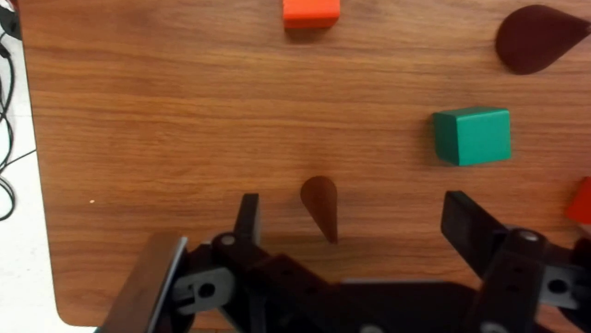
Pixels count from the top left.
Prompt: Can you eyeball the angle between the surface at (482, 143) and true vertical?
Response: roughly 89 deg

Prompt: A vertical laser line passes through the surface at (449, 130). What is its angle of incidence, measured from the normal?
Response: roughly 88 deg

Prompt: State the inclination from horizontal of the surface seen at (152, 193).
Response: roughly 0 deg

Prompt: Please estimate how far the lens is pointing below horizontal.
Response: roughly 78 deg

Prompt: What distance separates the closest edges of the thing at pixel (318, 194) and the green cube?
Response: roughly 6.7 cm

